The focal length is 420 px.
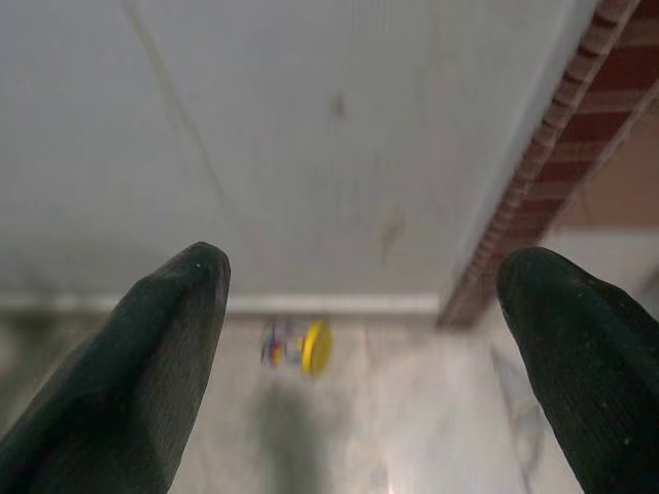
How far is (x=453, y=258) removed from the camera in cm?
50.3

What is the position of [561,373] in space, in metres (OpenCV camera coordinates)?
(0.042, 0.024, 0.075)

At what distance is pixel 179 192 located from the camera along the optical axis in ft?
1.328

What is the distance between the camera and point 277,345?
693mm

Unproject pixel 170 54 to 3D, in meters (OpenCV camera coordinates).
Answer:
(-0.106, -0.126, 0.277)

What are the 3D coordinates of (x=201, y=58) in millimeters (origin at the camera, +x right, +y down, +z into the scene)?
(-86, -125, 279)

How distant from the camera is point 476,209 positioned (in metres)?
0.416

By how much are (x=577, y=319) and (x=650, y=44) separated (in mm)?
248

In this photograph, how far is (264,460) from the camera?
2.043 ft

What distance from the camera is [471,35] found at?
26.0cm

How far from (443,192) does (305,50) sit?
193 millimetres

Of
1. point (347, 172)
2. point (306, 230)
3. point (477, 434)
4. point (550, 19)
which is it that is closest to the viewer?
point (550, 19)

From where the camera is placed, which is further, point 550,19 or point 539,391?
point 550,19

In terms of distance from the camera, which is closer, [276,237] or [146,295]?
[146,295]

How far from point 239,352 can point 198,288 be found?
662mm

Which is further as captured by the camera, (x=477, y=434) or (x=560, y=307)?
(x=477, y=434)

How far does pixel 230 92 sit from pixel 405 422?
0.544 metres

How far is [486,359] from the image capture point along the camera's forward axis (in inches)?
26.27

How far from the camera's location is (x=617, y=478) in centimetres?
6.3

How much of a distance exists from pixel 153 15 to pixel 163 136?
105mm

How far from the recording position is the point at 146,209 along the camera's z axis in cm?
43.0

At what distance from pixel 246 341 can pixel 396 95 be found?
52.9 cm

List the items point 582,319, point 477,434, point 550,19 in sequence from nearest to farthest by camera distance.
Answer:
point 582,319 < point 550,19 < point 477,434
